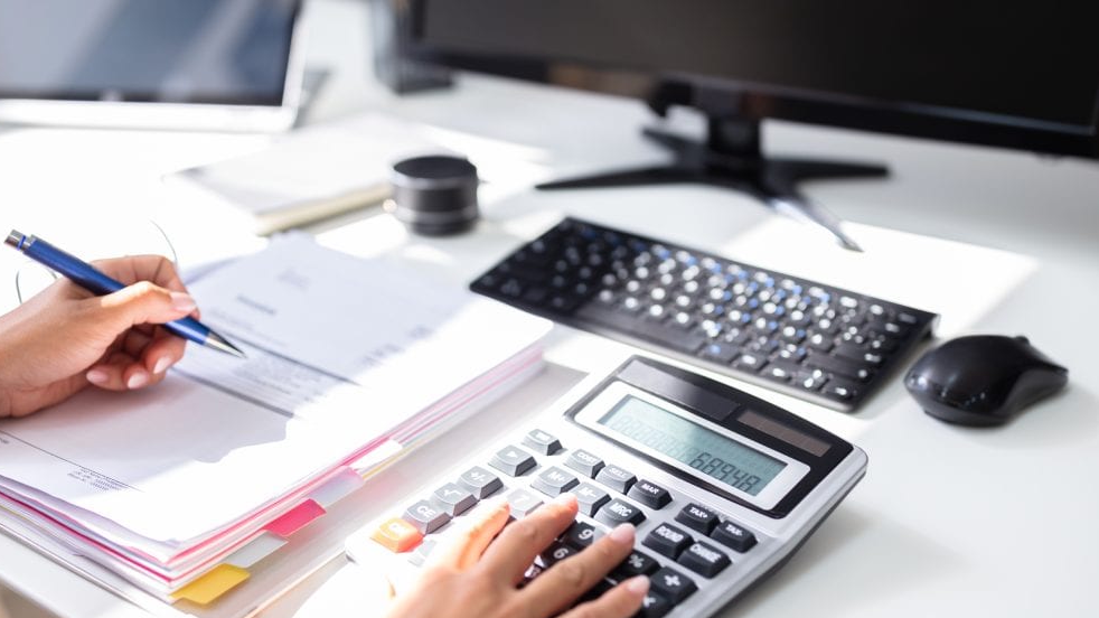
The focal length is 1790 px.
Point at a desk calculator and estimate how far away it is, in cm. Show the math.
Pixel: (653, 480)
Edge pixels: (347, 545), (866, 465)
Apparent span = √((866 − 347)² + (545 − 465)²) = 525 px
Physical span ≈ 21.0 cm
Distance = focal length × physical span ÷ apparent span = 1790 × 21.0 ÷ 525 = 71.6 cm
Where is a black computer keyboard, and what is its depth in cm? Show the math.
Pixel: (710, 310)
Edge pixels: (499, 262), (902, 358)
Apparent span = √((902 − 499)² + (358 − 262)²) = 414 px
Physical span ≈ 19.5 cm
Distance = focal length × physical span ÷ apparent span = 1790 × 19.5 ÷ 414 = 84.3 cm
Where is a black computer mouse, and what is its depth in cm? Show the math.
Pixel: (982, 378)
Edge pixels: (905, 385), (1067, 371)
Apparent span = √((1067 − 905)² + (385 − 371)²) = 163 px
Physical span ≈ 7.0 cm
Distance = focal length × physical span ÷ apparent span = 1790 × 7.0 ÷ 163 = 76.9 cm
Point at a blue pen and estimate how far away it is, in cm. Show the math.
Pixel: (110, 287)
Edge pixels: (8, 235), (244, 356)
Apparent span = √((244 − 8)² + (356 − 235)²) = 265 px
Physical span ≈ 12.0 cm
Distance = focal length × physical span ÷ apparent span = 1790 × 12.0 ÷ 265 = 81.1 cm
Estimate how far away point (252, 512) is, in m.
0.709
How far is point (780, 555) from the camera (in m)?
0.688
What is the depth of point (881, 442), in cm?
76.6
